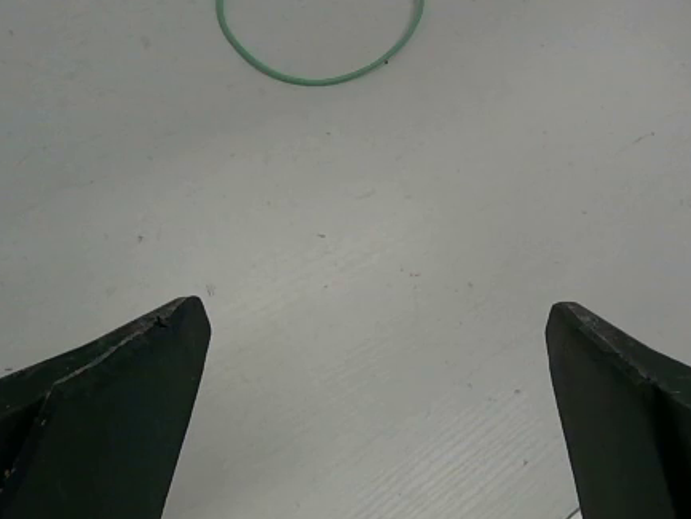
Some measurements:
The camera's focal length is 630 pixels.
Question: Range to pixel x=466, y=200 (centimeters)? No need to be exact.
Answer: I'd estimate 38 centimeters.

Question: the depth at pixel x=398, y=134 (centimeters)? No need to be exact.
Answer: That's 38 centimeters.

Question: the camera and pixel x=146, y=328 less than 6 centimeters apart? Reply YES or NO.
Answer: NO

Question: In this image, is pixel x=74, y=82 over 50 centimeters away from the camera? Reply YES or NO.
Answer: NO

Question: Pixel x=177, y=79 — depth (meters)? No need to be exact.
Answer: About 0.36 meters from the camera.

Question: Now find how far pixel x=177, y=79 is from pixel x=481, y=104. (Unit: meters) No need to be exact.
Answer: 0.19 meters or so.

